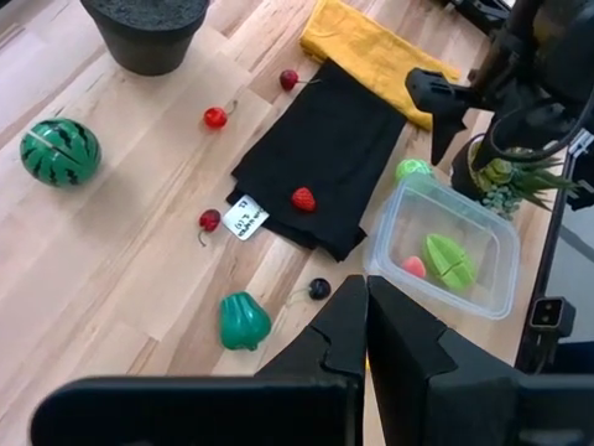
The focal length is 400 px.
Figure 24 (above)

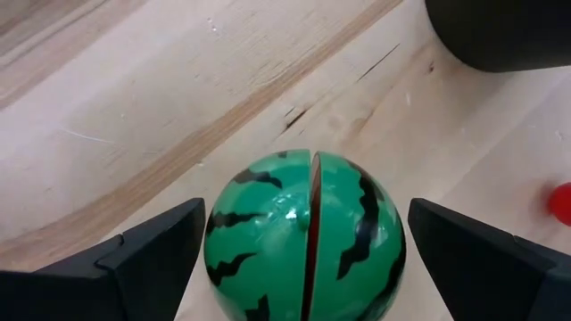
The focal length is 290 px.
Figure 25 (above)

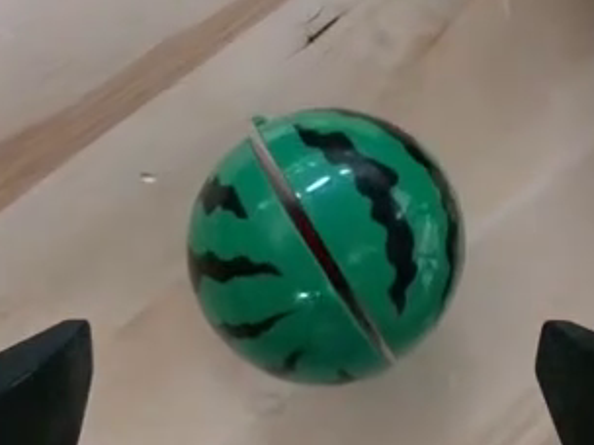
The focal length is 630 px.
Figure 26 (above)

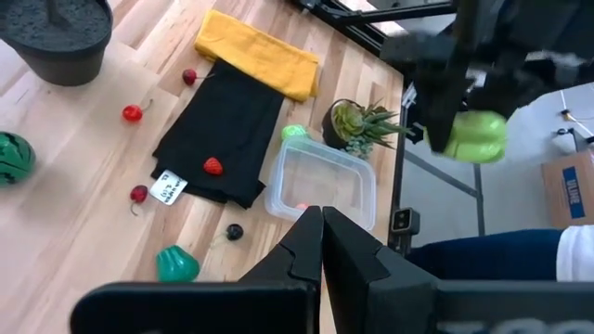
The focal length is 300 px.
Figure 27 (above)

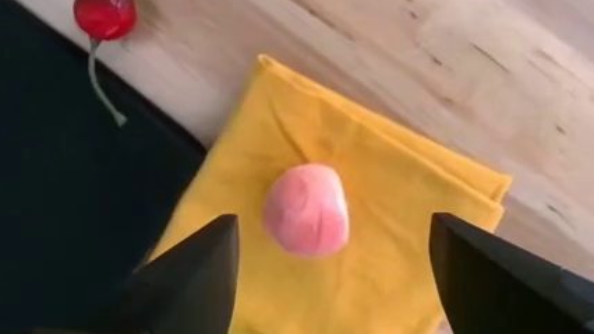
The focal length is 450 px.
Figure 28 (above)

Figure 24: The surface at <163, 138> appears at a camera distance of 45 centimeters.
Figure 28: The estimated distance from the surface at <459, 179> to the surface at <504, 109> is 3 centimeters.
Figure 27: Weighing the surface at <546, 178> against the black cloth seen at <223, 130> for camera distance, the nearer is the black cloth seen at <223, 130>.
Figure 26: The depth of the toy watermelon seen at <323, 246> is 12 centimeters.
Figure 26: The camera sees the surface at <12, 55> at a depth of 16 centimeters.
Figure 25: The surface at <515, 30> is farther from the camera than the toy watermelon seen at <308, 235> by 3 centimeters.
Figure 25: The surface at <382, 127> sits 14 centimeters from the camera.
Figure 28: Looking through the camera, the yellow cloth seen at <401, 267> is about 19 centimeters away.
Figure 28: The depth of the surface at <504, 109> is 18 centimeters.
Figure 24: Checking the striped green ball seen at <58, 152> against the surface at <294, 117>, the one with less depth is the striped green ball seen at <58, 152>.
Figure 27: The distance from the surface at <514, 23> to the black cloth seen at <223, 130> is 40 centimeters.
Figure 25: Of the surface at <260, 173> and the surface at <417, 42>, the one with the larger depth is the surface at <417, 42>.
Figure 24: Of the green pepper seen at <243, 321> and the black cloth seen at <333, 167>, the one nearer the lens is the green pepper.
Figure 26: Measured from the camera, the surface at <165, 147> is 17 centimeters away.
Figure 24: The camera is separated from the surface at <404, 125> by 54 centimeters.
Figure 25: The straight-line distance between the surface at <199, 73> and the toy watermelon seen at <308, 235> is 8 centimeters.
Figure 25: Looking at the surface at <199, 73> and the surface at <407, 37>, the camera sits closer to the surface at <199, 73>.
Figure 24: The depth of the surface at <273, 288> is 44 centimeters.
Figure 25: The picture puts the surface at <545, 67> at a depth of 13 centimeters.
